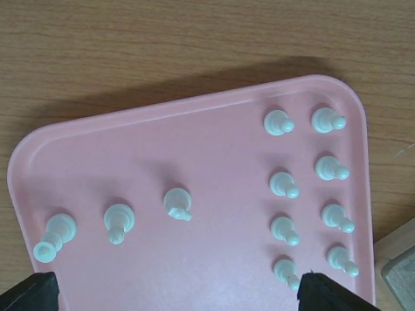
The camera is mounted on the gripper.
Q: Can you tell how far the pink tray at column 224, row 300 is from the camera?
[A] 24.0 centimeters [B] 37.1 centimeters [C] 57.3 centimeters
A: A
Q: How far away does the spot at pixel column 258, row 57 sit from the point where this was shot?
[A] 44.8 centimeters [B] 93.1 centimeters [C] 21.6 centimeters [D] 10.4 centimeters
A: C
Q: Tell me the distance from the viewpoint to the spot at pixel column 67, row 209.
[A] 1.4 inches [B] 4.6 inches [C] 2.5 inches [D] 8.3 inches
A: D
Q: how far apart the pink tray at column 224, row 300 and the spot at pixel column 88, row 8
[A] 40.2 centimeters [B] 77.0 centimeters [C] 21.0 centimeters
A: C
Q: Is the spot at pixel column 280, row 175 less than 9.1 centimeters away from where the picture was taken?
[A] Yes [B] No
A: B
